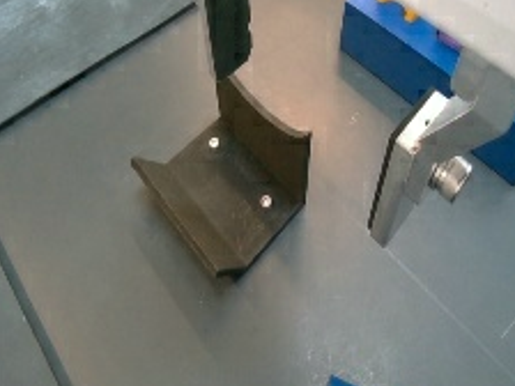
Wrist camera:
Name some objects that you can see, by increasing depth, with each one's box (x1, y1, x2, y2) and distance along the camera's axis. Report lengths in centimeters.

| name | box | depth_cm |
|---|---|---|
| black plastic bracket | [131, 78, 310, 276] | 34.6 |
| yellow peg | [405, 7, 418, 23] | 38.9 |

